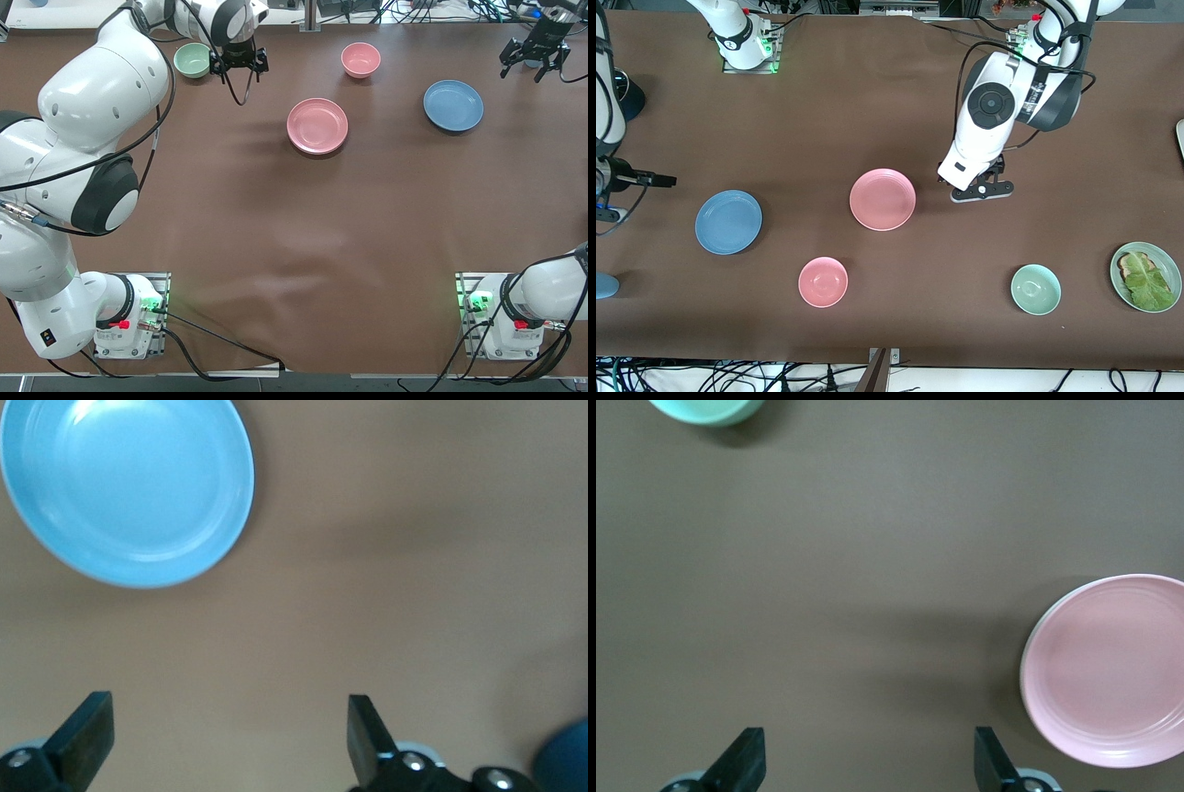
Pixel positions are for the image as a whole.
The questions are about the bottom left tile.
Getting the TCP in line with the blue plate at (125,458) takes 10 centimetres left and 12 centimetres up.
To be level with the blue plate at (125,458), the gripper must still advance 18 centimetres.
